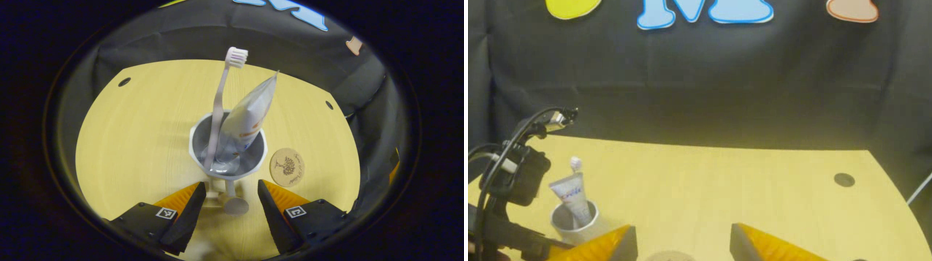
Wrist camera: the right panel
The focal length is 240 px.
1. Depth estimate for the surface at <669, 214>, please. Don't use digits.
seventeen inches
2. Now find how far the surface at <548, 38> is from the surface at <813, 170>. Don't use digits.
thirty-seven inches
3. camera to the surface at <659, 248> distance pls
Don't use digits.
fourteen inches
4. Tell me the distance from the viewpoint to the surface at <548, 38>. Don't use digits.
twenty-six inches
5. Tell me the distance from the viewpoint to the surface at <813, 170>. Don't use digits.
twenty-one inches
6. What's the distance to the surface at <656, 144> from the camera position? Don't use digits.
twenty-six inches
